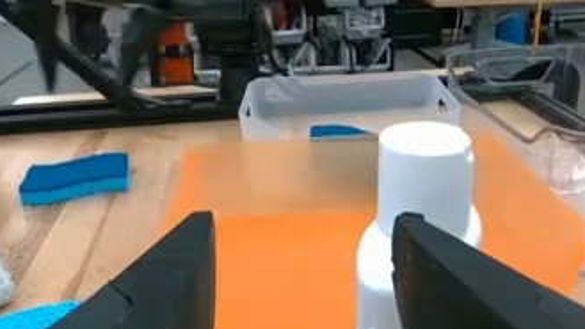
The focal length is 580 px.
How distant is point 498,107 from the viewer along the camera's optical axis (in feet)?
2.472

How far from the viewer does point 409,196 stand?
6.23 inches

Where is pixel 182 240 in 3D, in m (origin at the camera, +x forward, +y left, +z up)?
(0.090, 0.017, -0.012)

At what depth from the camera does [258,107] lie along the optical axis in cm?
60.7

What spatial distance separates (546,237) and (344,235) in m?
0.118

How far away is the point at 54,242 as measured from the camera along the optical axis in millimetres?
470

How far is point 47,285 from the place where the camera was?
1.355 ft

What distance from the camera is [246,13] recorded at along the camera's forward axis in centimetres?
65.6

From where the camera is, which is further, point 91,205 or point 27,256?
point 91,205

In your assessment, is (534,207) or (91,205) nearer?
(534,207)

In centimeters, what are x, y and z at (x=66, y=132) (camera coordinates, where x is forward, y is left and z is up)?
(72.3, 28.9, 4.1)

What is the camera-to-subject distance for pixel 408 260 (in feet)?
0.320

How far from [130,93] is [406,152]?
0.643 m

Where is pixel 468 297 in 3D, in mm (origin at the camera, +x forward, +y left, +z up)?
(78, -23, -17)

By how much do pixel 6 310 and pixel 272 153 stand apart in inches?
9.09

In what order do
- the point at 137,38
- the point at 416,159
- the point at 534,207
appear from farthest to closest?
1. the point at 137,38
2. the point at 534,207
3. the point at 416,159

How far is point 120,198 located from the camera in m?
0.544

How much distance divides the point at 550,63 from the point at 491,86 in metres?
0.076

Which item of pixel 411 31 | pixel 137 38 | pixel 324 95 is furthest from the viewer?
pixel 411 31

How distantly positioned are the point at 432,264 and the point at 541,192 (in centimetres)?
32.0

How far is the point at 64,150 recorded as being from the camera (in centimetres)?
66.4

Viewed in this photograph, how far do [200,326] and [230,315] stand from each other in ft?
0.868

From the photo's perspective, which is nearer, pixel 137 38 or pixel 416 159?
pixel 416 159
